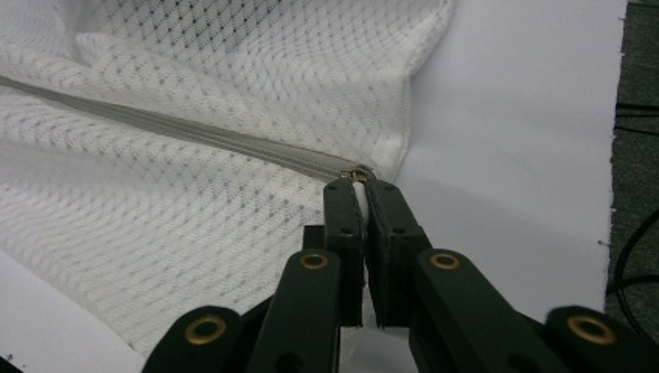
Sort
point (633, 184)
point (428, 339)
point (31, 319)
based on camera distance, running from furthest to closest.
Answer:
point (633, 184)
point (31, 319)
point (428, 339)

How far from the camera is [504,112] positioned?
15.4 cm

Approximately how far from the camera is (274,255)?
0.425 feet

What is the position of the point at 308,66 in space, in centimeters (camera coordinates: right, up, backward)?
(-1.0, 6.2, -17.4)

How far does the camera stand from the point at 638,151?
0.936 meters

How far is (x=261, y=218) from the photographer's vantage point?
0.138 meters

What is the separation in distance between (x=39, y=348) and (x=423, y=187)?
16.9 cm

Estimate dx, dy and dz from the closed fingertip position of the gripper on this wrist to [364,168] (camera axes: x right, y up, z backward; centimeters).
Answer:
(0.5, 1.3, -2.0)

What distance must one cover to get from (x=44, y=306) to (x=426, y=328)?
0.526 ft

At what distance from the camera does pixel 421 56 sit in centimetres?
17.1

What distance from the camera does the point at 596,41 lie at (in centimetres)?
16.4

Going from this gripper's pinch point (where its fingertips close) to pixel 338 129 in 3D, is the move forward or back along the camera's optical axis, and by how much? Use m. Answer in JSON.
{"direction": "forward", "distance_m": 0.041}

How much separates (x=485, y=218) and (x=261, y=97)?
118 millimetres

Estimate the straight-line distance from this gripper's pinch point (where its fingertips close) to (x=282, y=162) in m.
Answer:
0.047

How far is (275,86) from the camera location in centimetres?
17.3

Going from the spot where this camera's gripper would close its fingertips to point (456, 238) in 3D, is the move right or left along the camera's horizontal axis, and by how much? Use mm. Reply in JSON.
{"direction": "right", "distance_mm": 41}

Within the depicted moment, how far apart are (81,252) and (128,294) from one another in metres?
0.039

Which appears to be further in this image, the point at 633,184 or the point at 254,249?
the point at 633,184

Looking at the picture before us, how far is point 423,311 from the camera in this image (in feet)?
0.226

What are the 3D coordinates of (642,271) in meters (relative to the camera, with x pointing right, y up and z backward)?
(0.780, -0.212, -0.835)

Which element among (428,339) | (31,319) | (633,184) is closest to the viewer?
(428,339)

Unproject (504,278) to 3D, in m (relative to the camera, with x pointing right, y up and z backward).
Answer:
(0.064, -0.034, -0.122)

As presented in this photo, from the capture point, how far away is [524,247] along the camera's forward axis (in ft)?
0.414

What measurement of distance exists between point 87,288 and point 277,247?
7.4 centimetres

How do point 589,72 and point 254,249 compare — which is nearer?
point 254,249

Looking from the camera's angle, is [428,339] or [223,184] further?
[223,184]

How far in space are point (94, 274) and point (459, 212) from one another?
148mm
